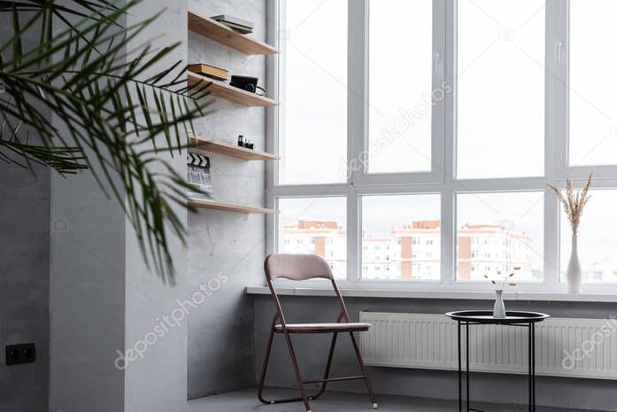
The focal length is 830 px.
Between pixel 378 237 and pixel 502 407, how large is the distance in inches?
52.5

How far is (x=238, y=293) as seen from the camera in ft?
17.5

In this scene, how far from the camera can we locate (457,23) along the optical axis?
5169mm

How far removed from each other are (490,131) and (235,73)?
1673mm

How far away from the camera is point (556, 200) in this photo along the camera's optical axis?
4849mm

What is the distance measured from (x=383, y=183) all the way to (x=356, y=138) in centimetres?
36

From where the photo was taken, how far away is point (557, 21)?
4871mm

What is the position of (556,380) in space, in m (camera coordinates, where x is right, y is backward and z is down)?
(1.39, -4.64, 0.98)

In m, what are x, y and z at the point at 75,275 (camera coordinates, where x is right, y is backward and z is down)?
(-1.12, -4.06, 0.33)

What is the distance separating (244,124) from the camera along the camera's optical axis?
5.45 meters

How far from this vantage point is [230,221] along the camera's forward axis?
532cm

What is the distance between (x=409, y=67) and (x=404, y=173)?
0.68m

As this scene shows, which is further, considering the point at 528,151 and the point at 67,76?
the point at 528,151

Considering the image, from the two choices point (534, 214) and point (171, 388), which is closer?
point (171, 388)

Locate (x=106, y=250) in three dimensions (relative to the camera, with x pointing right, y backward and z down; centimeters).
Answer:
(-95, -397, 21)

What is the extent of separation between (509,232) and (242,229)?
5.59ft

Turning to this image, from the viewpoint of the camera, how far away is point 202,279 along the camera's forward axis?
4997 mm

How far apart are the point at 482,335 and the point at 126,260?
6.80 ft

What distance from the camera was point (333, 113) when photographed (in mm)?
5559

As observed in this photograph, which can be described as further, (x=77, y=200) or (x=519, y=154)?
(x=519, y=154)

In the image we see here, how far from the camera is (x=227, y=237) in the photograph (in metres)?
5.27
